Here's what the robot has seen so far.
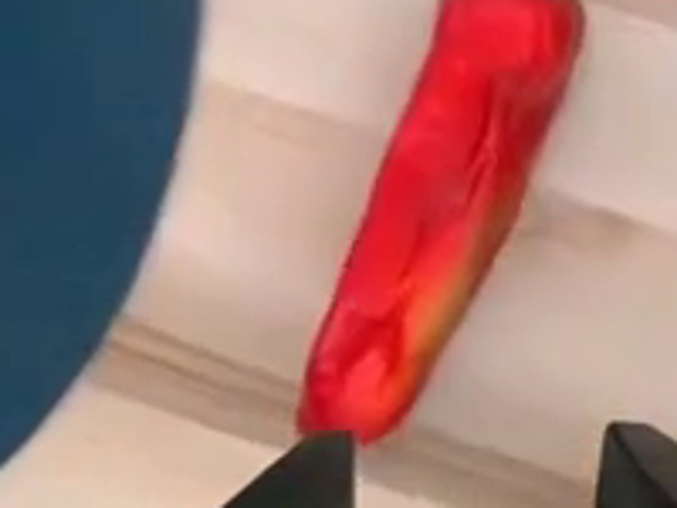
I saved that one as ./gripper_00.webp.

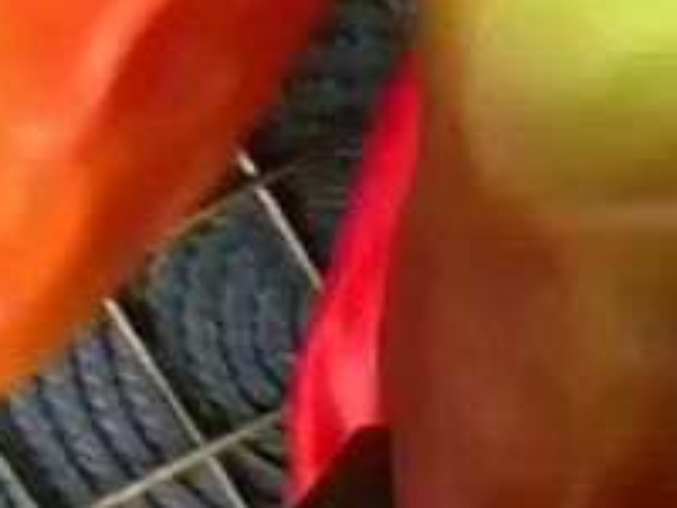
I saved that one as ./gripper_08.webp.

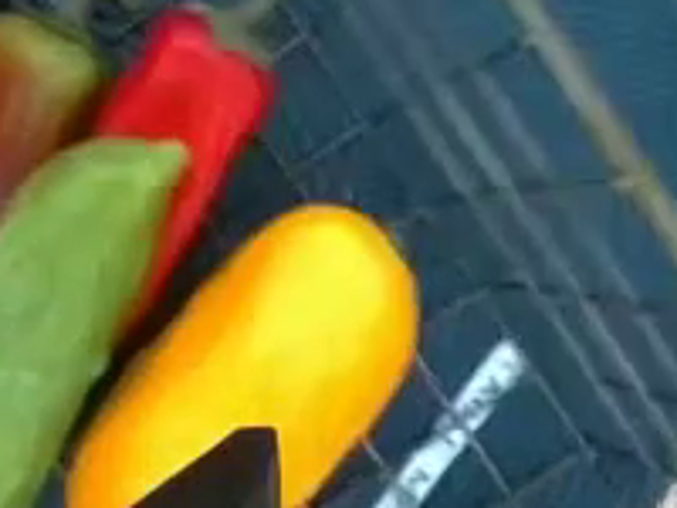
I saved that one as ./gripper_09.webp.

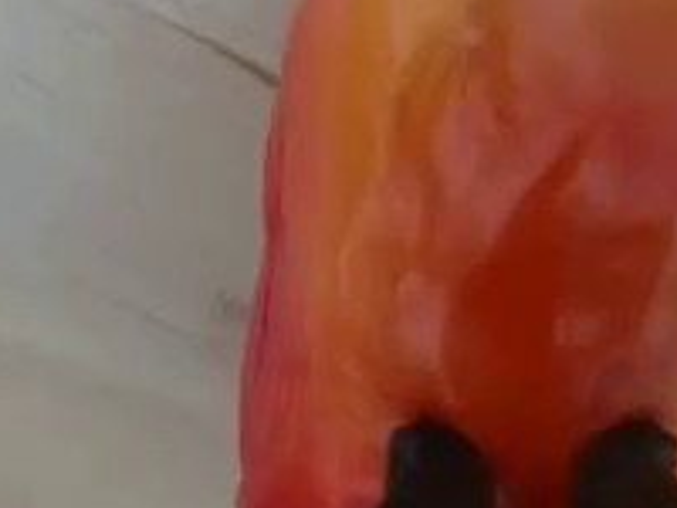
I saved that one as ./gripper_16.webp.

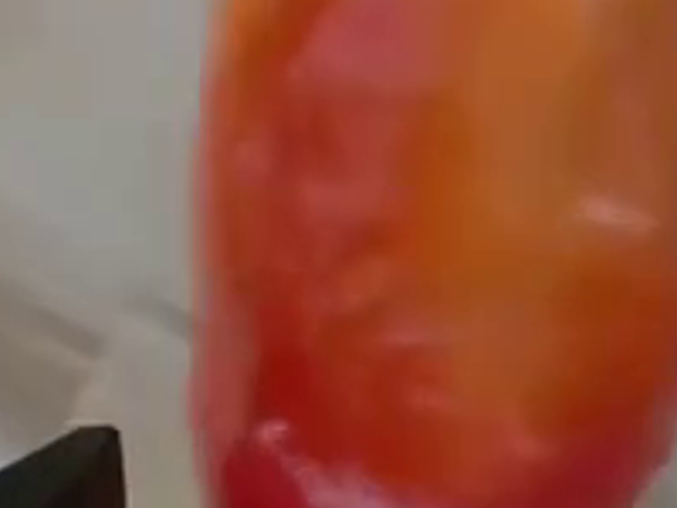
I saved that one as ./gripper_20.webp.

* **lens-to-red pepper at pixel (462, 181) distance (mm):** 108
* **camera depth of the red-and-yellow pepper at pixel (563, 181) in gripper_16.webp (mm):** 104
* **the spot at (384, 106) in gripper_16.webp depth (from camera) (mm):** 110
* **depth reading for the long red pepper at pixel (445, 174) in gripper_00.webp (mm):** 230
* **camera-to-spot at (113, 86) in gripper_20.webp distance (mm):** 177
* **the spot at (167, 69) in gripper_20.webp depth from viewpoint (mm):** 175
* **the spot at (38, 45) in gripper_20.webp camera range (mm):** 179
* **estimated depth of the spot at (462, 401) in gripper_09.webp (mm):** 309
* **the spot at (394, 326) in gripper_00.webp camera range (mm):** 241
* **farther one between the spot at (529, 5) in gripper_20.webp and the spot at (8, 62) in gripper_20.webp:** spot at (8, 62) in gripper_20.webp
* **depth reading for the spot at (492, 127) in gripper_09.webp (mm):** 297
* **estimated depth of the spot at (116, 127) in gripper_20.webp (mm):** 178
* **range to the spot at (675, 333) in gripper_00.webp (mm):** 263
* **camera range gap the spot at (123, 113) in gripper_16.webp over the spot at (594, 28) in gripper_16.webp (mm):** 49
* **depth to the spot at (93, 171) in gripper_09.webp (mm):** 236
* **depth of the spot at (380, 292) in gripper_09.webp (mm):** 263
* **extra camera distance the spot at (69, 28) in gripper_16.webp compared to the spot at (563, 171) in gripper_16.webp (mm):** 46
